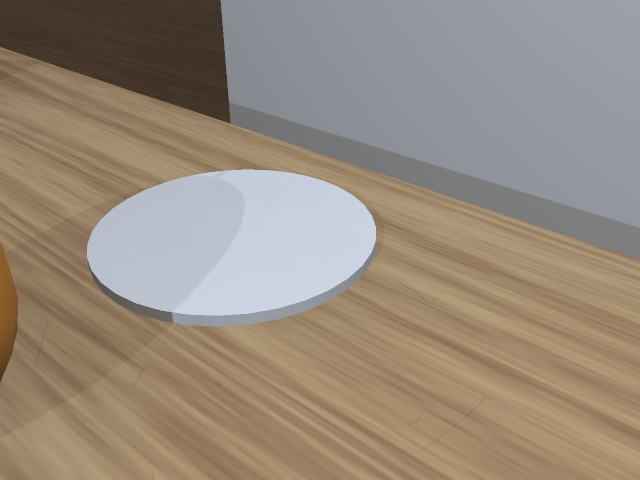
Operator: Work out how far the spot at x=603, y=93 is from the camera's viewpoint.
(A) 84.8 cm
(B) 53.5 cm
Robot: B
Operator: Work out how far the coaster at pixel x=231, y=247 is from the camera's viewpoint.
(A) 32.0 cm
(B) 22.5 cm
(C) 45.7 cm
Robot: B
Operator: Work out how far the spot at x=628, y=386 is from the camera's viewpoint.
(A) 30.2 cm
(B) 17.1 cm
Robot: B
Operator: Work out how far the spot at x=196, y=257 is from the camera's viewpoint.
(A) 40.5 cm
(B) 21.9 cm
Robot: B
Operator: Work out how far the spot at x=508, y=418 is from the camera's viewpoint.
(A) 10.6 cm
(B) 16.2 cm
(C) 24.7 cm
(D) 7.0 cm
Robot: B
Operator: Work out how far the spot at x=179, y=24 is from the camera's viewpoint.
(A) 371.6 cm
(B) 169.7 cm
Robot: A
